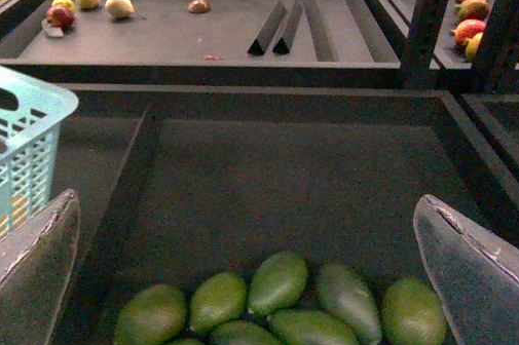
left/right distance from the fingertips to the avocado @ (346, 298)
I need it in centimeters. Just the number. Count left as positive.
-14
vertical distance from gripper axis to the avocado @ (346, 298) (tool frame)? I need it in centimeters. Just the number. Positive means up.
-35
